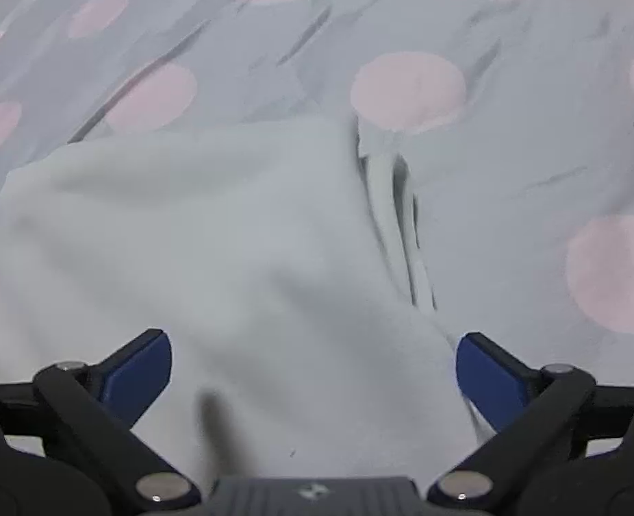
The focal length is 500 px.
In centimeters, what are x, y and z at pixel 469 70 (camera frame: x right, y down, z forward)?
(9.6, -11.5, 29.4)

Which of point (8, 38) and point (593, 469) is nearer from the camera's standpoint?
point (593, 469)

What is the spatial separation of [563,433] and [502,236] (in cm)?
17.2

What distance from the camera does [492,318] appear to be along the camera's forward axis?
214 mm

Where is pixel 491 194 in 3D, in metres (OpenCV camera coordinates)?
(0.087, -0.031, 0.245)

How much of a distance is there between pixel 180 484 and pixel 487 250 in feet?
0.649

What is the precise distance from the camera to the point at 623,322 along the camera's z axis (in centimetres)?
20.4

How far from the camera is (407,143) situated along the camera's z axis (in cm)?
27.4

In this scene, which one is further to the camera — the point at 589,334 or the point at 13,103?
the point at 13,103

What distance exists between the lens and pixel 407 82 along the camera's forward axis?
0.978ft

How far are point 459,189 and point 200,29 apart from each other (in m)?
0.247

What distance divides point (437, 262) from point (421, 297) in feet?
0.063

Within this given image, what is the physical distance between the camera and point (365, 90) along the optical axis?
302mm

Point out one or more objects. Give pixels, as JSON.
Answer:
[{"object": "pale blue garment", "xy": [216, 262]}]

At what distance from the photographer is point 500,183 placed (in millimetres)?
247

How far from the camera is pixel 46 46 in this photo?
0.421 metres

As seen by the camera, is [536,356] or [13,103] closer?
[536,356]

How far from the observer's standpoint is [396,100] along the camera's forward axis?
0.292 metres
